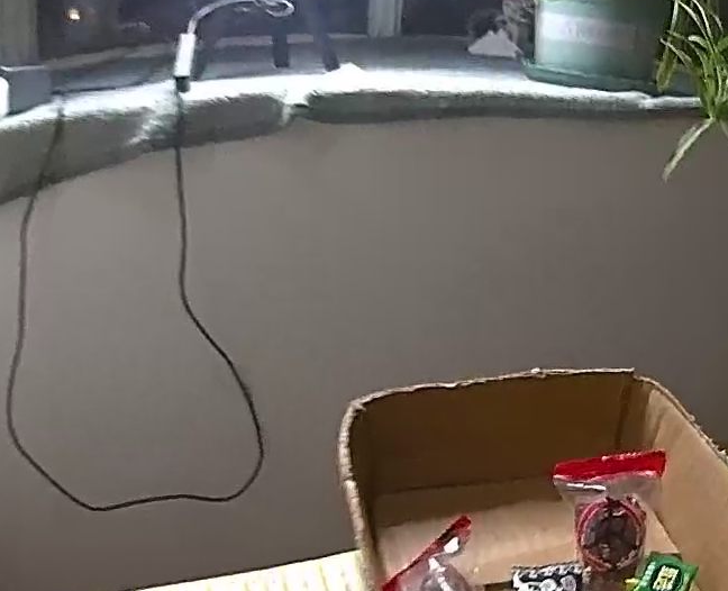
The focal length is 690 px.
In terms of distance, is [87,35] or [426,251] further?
[87,35]

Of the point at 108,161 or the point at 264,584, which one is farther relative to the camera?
the point at 108,161

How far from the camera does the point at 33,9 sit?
1.128 m

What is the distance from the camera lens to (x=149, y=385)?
594 millimetres

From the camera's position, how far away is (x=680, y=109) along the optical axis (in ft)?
1.990

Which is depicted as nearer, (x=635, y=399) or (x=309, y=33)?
(x=635, y=399)

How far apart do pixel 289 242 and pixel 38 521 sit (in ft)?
1.218

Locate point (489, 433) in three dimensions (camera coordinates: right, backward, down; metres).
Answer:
(0.068, -0.364, 0.074)

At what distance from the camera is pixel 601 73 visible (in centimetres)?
63.3

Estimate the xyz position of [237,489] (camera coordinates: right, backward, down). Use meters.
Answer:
(-0.128, -0.656, 0.186)

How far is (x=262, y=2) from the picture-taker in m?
0.621

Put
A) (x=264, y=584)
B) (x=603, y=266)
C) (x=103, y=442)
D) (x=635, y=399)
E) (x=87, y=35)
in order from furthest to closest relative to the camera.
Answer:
(x=87, y=35), (x=603, y=266), (x=103, y=442), (x=635, y=399), (x=264, y=584)

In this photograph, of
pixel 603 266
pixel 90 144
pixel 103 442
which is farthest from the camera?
pixel 603 266

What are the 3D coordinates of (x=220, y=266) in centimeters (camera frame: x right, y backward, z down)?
(-12.1, -57.6, -2.7)

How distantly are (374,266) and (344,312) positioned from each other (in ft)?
0.162

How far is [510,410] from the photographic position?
362mm

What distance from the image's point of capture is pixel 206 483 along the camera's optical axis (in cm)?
64.5

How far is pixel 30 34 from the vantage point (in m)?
1.143

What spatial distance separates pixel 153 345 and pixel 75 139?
19.0 cm

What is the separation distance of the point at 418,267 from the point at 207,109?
23.3 cm

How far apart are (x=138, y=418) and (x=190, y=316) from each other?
11.1 centimetres

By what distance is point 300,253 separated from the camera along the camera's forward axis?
23.25 inches

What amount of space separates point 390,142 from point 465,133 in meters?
0.066
